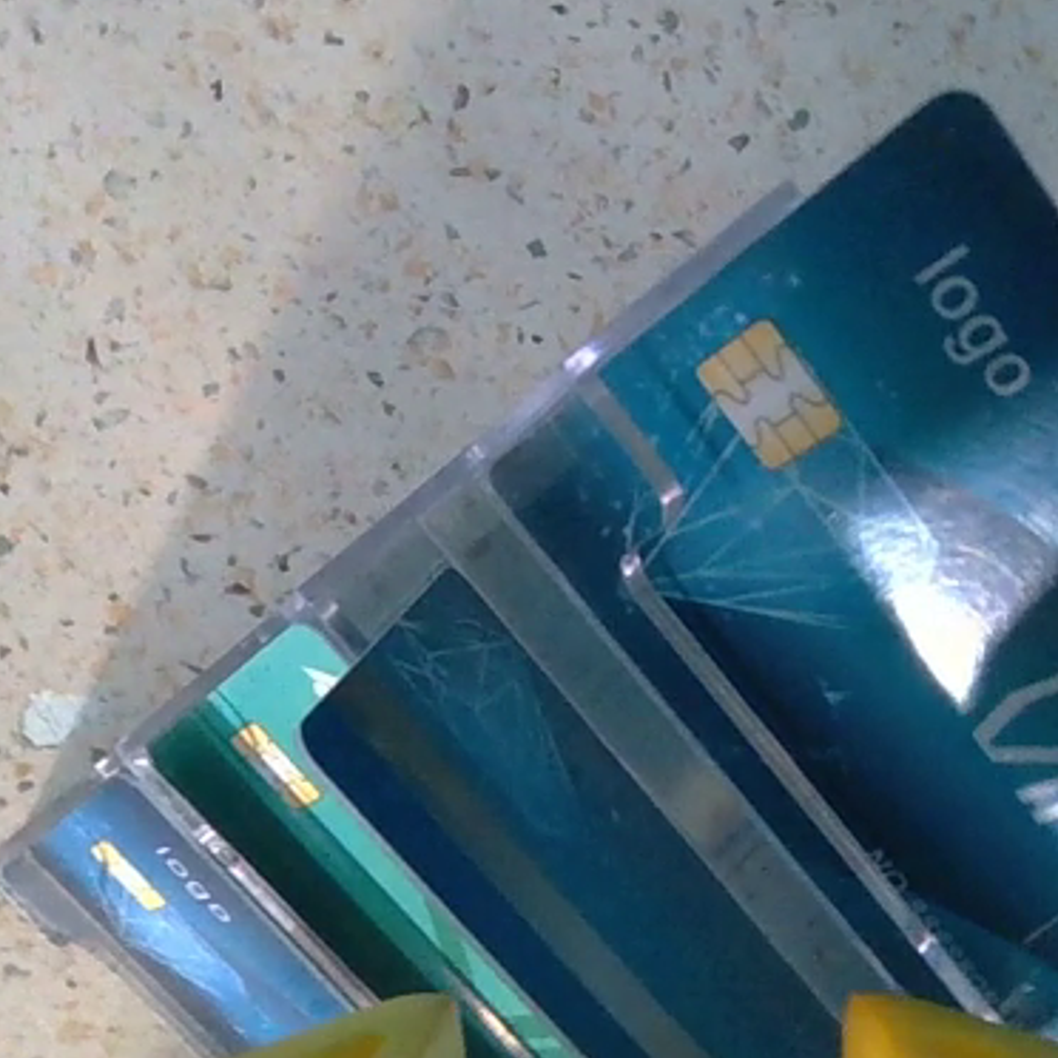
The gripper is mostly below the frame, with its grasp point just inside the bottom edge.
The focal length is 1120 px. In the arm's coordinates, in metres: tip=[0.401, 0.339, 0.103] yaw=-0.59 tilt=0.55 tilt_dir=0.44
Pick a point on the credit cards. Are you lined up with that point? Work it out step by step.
Credit cards: at (974, 658)
Where the gripper would land: (608, 1003)
Error right in the image ≈ 0.029 m
Error up in the image ≈ 0.033 m
Image right, in the arm's axes = (cos(yaw), sin(yaw)) = (cos(-0.59), sin(-0.59)) = (0.831, -0.556)
Image up, in the arm's axes = (-sin(yaw), cos(yaw)) = (0.556, 0.831)
Move = error right · image right + error up · image up = 0.029 · (0.831, -0.556) + 0.033 · (0.556, 0.831) = (0.042, 0.011) m
New position = tip + move = (0.401, 0.339) + (0.042, 0.011) = (0.443, 0.350) m
Length of the move = √(0.042² + 0.011²) = 0.043 m
Lined up (within 0.02 m)? 0.043 ≥ 0.02, so no
